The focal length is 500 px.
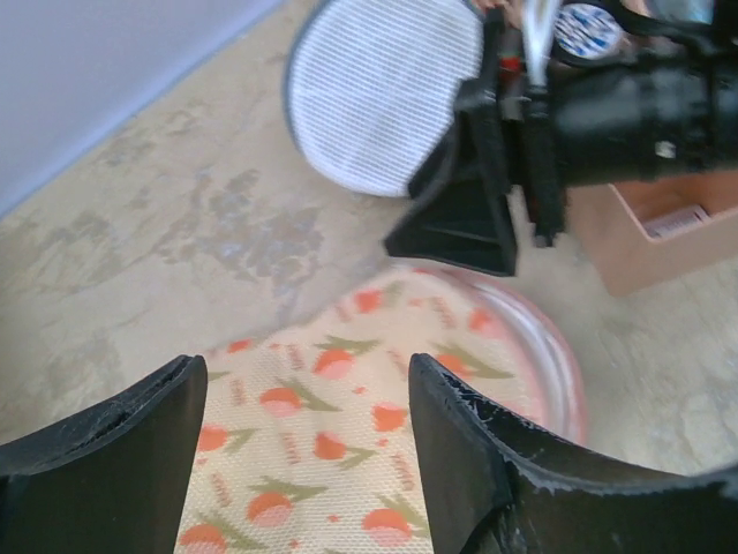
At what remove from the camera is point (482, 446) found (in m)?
0.08

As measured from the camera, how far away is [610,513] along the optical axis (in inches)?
1.86

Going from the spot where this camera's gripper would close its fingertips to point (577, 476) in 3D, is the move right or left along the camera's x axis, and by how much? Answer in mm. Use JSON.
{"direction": "right", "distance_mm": 45}

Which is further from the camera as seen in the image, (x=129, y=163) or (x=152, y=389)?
(x=129, y=163)

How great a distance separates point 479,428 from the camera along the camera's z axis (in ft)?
0.29

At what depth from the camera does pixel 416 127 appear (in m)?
0.39

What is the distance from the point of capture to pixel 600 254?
1.205 ft

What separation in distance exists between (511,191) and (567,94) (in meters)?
0.04

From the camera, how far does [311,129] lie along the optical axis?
15.32 inches

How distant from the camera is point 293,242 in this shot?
44.4 cm

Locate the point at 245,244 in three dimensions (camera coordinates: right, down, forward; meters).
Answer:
(-0.116, -0.031, 0.455)

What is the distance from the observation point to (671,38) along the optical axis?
20.7 cm

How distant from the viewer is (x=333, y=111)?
0.39 metres

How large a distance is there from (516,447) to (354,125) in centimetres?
34.2

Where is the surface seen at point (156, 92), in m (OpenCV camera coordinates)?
(-0.255, -0.220, 0.576)

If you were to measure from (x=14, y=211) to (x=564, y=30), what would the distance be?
0.58 meters

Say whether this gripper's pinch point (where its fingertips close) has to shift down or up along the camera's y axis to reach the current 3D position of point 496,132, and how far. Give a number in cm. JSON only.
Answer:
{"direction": "up", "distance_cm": 8.4}

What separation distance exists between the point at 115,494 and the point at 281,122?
1.550ft

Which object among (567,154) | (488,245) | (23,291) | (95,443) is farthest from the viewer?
(23,291)

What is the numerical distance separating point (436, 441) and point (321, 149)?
1.035 ft

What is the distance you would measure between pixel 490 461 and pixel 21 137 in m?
0.63

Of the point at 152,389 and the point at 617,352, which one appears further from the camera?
the point at 617,352

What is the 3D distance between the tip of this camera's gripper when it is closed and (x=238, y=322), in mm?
291

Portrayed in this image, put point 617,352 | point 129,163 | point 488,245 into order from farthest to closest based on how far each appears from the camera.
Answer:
1. point 129,163
2. point 617,352
3. point 488,245

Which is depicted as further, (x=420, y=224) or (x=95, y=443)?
(x=420, y=224)

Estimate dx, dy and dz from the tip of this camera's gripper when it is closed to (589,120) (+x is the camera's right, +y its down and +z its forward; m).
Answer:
(0.110, -0.090, 0.066)

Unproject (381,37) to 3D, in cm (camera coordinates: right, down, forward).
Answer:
(0.8, -17.9, 37.3)
